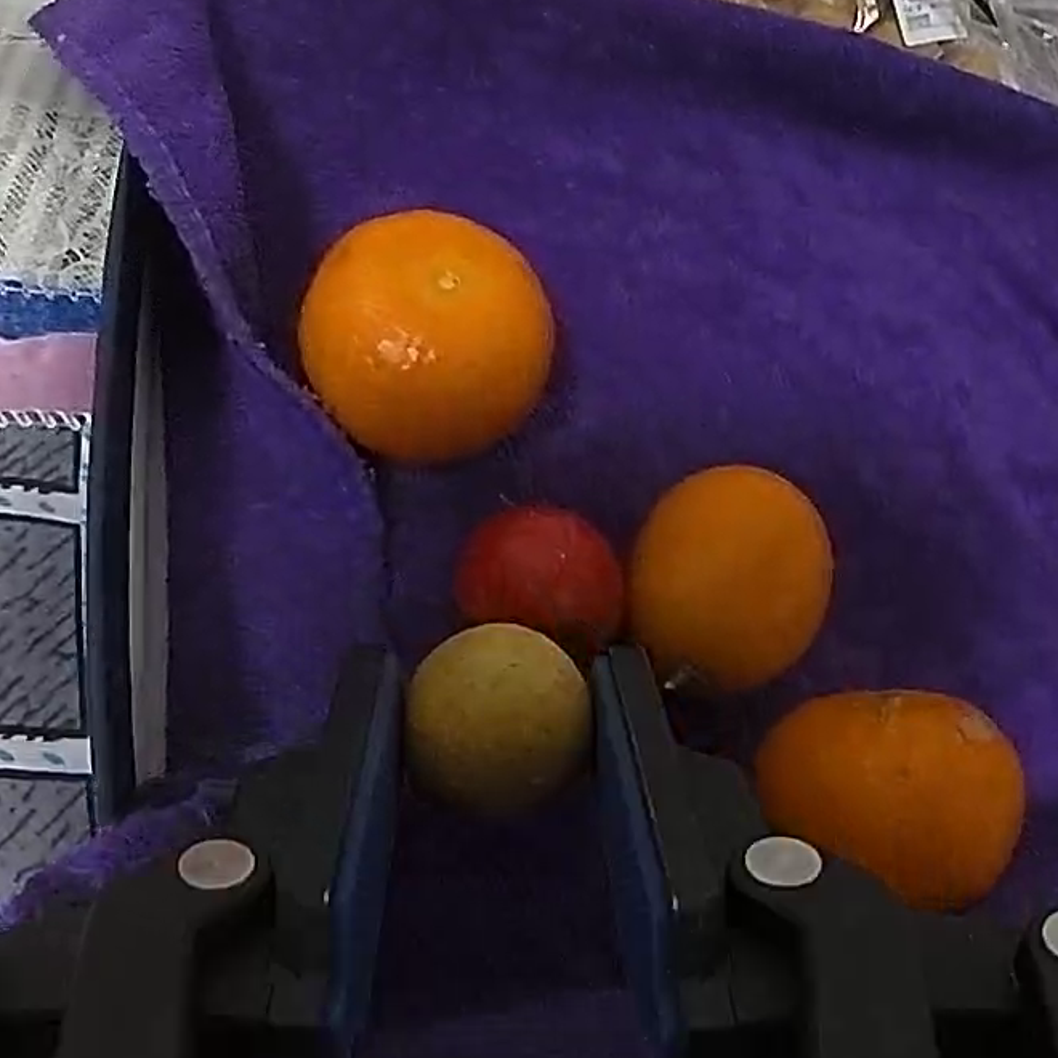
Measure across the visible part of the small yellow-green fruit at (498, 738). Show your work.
Physical size ≈ 2.3 cm
Endpoints: (498, 624), (498, 816)
Size in pixels = 816 − 624 = 192 px
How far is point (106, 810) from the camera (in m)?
0.090
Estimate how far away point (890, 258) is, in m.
0.235
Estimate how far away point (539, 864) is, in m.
0.128
